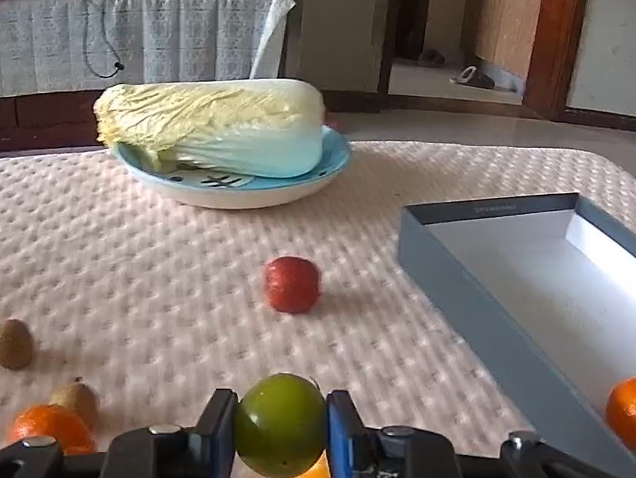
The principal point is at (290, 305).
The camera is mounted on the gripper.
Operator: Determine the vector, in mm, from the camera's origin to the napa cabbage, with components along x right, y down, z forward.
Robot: (-58, -117, 450)
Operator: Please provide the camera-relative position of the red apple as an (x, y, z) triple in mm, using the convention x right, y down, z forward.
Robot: (5, 8, 330)
